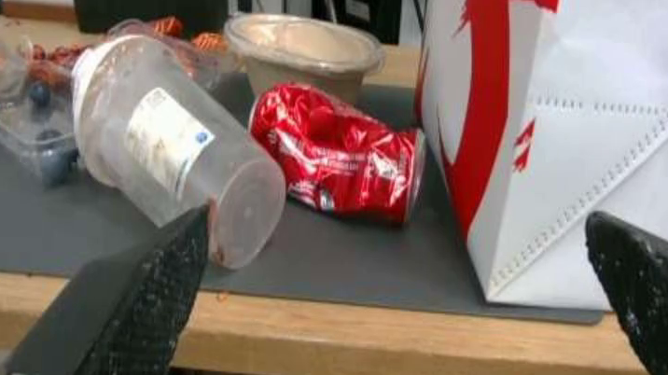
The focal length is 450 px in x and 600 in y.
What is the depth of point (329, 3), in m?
2.56
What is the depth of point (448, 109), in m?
0.35
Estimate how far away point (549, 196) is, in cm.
24.7
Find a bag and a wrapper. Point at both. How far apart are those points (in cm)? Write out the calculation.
Bag: at (618, 78), depth ≈ 22.8 cm
Wrapper: at (338, 153), depth ≈ 33.3 cm
Offset across the image ≈ 14.8 cm
Depth offset = 33.3 - 22.8 = 10.5 cm
Distance = √(offset across the image² + depth offset²) = √(14.8² + 10.5²) = 18.1 cm
